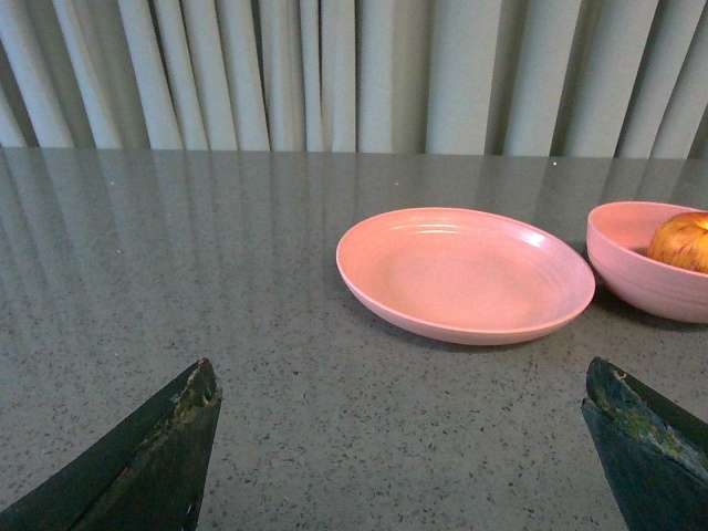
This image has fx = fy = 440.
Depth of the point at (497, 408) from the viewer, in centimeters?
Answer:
Somewhere near 24.6 cm.
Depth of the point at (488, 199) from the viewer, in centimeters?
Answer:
Somewhere near 55.0 cm.
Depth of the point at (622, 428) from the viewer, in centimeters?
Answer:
Somewhere near 8.5 cm.
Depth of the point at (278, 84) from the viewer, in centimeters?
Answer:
Somewhere near 66.3 cm.
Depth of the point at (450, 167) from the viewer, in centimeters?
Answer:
Somewhere near 66.5 cm.
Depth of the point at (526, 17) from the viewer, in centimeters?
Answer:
Somewhere near 64.1 cm.
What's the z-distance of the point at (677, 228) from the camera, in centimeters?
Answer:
I'd say 32.7 cm.
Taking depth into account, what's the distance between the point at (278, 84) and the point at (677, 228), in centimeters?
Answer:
54.9 cm
